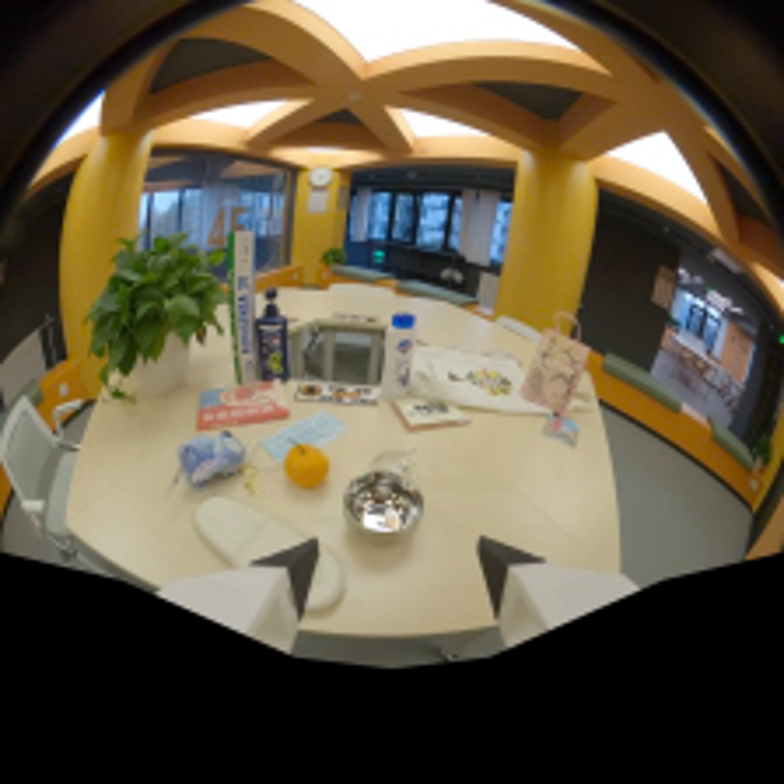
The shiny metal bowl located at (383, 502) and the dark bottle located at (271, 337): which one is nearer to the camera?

The shiny metal bowl.

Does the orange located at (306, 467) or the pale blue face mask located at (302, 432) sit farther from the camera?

The pale blue face mask.

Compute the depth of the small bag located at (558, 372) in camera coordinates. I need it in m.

0.763 metres.

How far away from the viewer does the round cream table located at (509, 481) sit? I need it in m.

0.539 metres.

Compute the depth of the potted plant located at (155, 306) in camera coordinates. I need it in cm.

45.5 centimetres.

